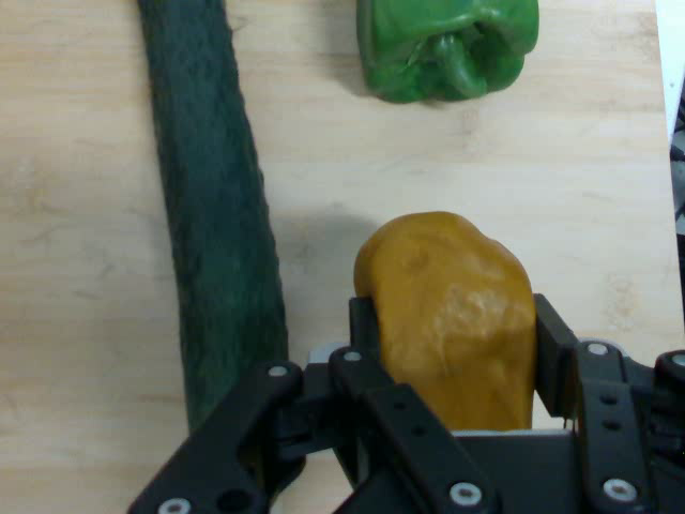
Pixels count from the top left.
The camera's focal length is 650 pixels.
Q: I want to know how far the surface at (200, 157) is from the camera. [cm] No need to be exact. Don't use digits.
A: Twenty-five centimetres
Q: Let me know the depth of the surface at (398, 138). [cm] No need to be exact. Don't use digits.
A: Twenty-nine centimetres
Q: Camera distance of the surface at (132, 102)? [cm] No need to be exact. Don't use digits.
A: Twenty-eight centimetres
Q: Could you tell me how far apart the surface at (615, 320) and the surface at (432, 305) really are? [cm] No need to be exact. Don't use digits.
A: Fifteen centimetres
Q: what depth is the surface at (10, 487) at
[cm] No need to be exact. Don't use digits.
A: Twenty-five centimetres
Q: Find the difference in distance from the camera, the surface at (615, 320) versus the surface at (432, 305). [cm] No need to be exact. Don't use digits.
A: Twelve centimetres
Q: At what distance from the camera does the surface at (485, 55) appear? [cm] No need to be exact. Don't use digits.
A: Twenty-six centimetres
